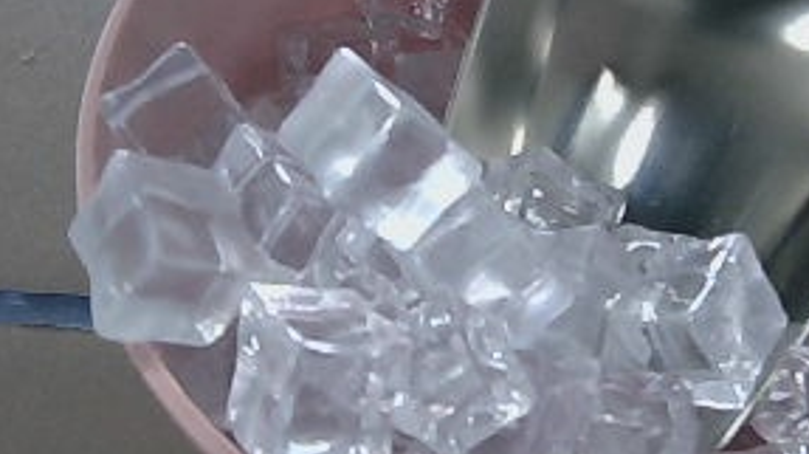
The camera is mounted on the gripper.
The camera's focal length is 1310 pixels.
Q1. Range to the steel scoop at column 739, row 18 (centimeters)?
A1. 24.9cm.

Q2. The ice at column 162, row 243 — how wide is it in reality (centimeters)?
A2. 2.8cm.

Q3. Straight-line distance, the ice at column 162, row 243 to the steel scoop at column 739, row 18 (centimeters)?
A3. 11.5cm.

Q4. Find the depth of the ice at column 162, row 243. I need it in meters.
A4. 0.221m.

